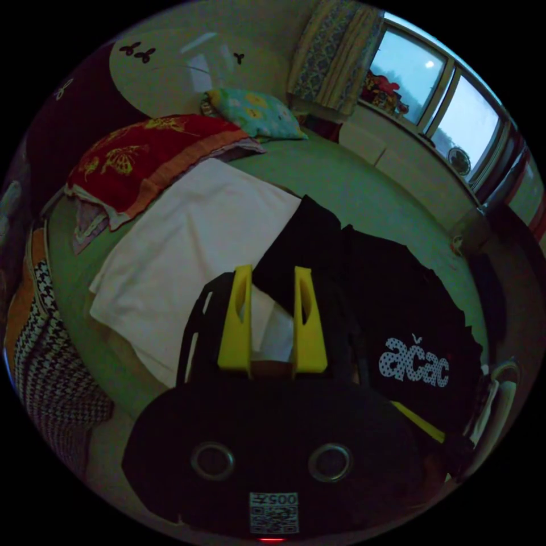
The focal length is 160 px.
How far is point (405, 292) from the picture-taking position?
51.2 cm

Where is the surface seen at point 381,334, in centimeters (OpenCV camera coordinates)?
(32.9, 17.4, 41.6)

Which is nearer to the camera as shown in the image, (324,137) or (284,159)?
(284,159)

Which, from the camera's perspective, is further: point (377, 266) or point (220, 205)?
point (377, 266)

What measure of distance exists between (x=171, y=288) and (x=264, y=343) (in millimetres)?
205

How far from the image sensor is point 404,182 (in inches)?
65.19

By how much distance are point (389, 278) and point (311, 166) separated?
924mm

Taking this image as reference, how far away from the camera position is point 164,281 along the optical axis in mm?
268

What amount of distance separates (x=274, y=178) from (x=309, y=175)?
0.272 metres

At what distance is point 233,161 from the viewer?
77.3 cm

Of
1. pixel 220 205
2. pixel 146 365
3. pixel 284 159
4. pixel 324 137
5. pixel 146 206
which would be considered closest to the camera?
pixel 146 365

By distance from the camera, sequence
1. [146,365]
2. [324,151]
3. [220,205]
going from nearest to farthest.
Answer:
[146,365]
[220,205]
[324,151]

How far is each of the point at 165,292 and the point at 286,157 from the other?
1.151 m

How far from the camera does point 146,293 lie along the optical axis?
25.3 cm

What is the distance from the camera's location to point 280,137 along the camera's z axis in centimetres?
107.6

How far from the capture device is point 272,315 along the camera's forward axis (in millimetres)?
306

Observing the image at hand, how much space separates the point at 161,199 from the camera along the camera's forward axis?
28.7 cm

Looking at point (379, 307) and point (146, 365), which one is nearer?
point (146, 365)

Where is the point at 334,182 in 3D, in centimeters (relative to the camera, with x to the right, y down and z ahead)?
(38.7, -63.1, 90.8)

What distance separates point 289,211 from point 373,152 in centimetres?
246.8

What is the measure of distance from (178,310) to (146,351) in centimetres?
11.1

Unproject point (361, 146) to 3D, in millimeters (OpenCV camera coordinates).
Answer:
(1251, -1920, 1647)

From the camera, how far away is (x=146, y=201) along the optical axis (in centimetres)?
45.0
